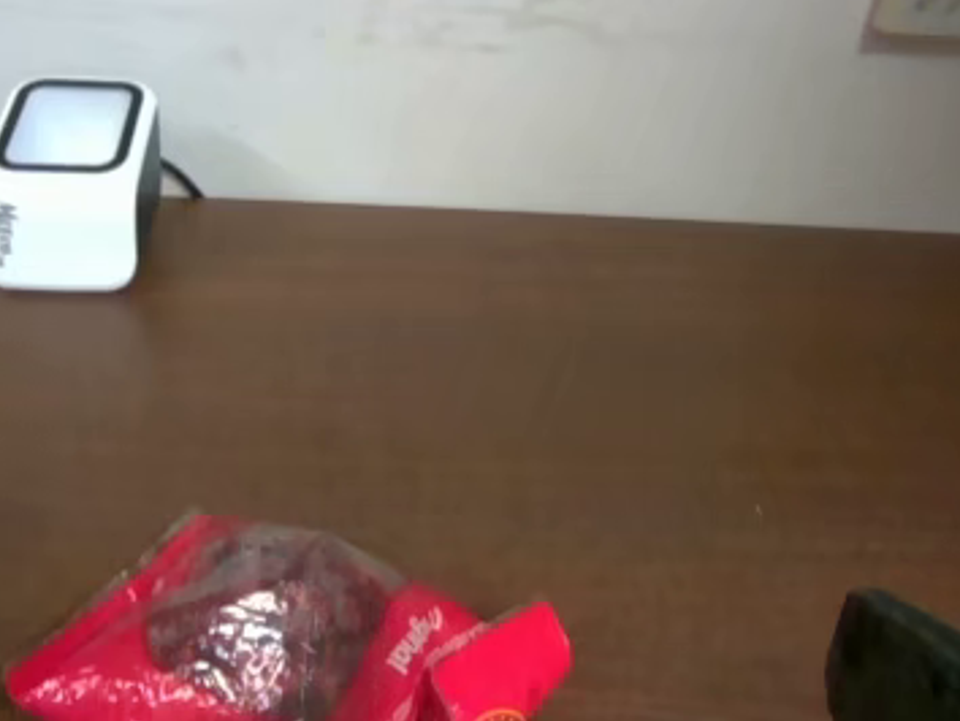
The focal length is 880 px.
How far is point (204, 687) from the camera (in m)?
0.246
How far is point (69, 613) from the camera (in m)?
0.302
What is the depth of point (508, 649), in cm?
26.0
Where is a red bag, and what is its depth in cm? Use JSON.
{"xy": [234, 684], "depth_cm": 24.4}
